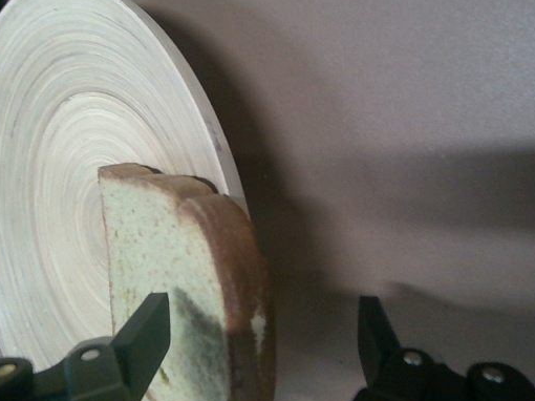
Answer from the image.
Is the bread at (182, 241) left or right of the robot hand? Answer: left
